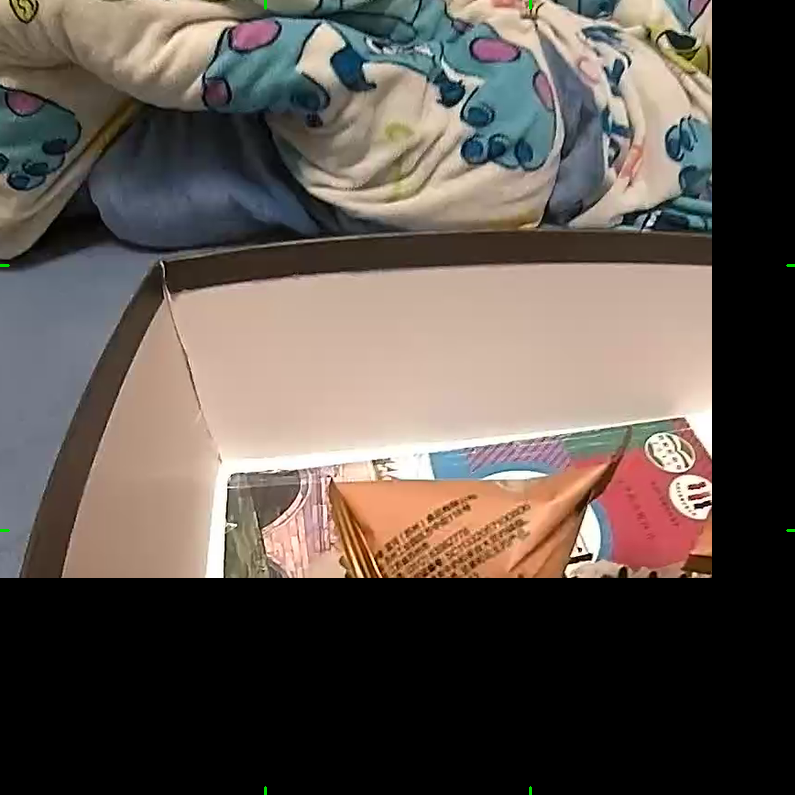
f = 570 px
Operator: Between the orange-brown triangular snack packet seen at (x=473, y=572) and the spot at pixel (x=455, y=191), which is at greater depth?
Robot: the spot at pixel (x=455, y=191)
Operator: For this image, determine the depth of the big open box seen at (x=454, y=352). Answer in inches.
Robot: 10.2 inches
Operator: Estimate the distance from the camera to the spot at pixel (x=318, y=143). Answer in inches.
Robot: 18.3 inches
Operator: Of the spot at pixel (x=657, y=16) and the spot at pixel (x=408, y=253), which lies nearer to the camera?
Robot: the spot at pixel (x=408, y=253)
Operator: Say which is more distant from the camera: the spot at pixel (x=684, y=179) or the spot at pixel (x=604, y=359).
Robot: the spot at pixel (x=684, y=179)
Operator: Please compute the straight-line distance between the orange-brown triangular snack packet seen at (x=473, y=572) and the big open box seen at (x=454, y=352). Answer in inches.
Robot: 7.2 inches
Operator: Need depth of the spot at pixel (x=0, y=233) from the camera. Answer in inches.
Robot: 20.3 inches
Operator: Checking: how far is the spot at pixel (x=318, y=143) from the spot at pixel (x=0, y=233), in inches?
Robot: 13.9 inches
